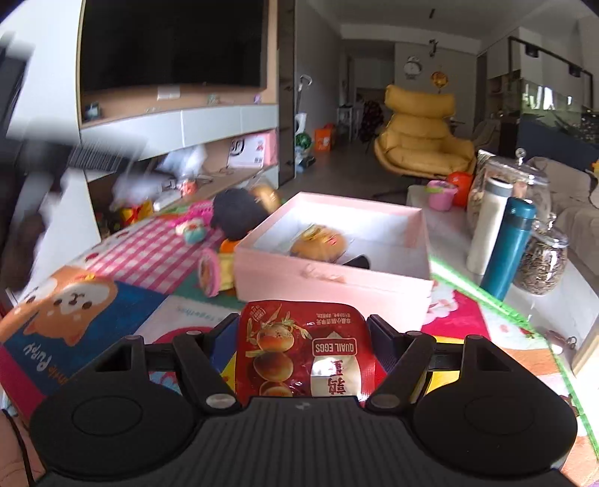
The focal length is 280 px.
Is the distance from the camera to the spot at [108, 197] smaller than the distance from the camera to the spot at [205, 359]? No.
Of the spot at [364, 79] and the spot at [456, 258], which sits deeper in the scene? spot at [364, 79]
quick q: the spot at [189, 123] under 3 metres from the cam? Yes.
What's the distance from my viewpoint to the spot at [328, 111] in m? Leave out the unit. 4.47
